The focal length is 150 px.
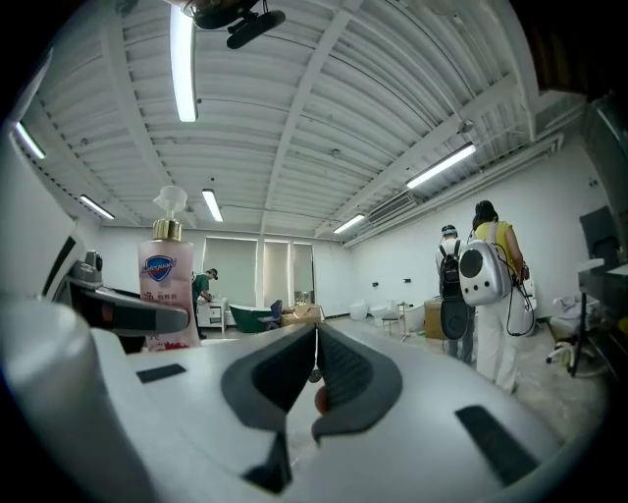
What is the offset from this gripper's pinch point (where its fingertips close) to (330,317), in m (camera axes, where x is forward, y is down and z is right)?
(4.916, 2.250, 0.390)

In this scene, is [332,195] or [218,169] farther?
[332,195]

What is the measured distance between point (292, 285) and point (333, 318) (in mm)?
1836

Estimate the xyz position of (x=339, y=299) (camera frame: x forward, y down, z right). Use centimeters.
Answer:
(530.9, 170.3, 72.1)

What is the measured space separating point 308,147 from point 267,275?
3787mm

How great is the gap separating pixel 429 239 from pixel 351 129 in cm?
300.8

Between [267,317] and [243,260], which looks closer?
[267,317]

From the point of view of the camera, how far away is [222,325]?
310.1cm

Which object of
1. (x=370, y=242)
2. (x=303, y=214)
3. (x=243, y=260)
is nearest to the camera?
(x=303, y=214)

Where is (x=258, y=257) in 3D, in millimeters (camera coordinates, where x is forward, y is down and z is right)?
(4489, 162, -1911)

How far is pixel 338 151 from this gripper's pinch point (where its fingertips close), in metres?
2.387

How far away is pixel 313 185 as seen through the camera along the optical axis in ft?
8.978

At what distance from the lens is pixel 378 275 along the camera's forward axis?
4.615 m

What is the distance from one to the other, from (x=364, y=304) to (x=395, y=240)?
2.220m

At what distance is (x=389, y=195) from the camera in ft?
10.216

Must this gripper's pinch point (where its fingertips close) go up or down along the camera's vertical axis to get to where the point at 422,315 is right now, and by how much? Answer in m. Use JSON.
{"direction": "down", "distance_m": 1.401}

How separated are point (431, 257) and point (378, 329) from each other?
7.087ft

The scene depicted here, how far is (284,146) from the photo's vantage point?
1.623m

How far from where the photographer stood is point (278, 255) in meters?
4.834

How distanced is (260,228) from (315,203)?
79.35 inches

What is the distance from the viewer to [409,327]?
2702 mm

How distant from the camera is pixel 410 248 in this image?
3620mm

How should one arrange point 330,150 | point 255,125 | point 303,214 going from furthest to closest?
1. point 303,214
2. point 330,150
3. point 255,125

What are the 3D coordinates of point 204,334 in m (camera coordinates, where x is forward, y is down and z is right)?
(2.751, 1.935, -2.715)

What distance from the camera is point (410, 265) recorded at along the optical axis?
358.8 cm

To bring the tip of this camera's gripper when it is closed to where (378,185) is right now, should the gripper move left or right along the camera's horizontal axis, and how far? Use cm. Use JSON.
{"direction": "right", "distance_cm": 107.6}
